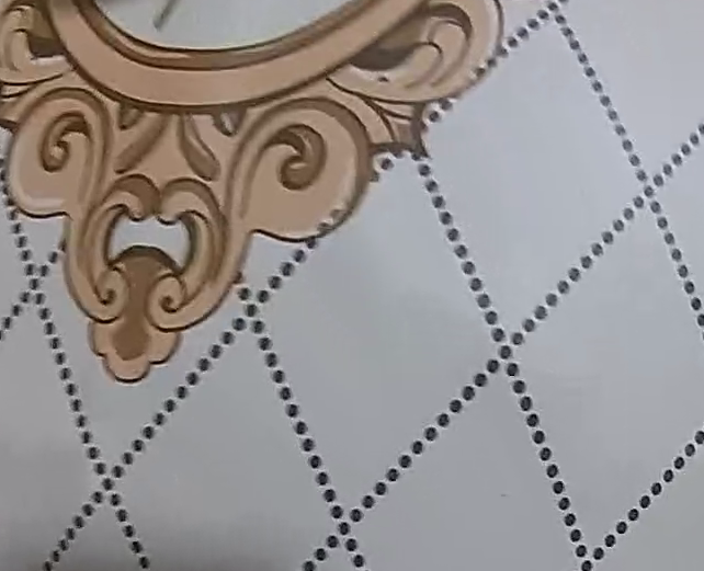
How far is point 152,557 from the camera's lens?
7.04 inches

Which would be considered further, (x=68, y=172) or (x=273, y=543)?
(x=68, y=172)

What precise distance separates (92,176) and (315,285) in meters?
0.08

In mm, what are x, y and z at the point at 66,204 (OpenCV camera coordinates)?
(-87, -28, 196)

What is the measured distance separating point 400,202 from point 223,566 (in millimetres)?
114

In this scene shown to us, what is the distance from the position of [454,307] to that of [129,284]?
0.09 meters

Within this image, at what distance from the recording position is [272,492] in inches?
7.06

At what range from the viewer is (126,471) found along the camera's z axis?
18.3 cm

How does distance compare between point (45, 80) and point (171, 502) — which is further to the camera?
point (45, 80)

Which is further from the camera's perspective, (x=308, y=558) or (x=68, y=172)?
(x=68, y=172)

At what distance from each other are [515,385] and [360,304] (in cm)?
4.8

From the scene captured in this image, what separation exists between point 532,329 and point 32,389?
148 millimetres

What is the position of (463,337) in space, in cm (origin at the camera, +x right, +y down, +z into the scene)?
(3.0, 1.4, 18.2)

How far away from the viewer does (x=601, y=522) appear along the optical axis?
172 mm

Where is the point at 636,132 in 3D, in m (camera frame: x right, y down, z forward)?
(0.083, -0.050, 0.188)

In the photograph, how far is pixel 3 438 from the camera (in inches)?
7.35

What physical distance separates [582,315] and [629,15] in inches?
3.98

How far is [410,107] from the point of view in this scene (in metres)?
0.19

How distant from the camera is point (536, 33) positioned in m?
0.19

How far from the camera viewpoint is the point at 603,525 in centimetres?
17.2

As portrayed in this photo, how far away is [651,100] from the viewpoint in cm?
18.9
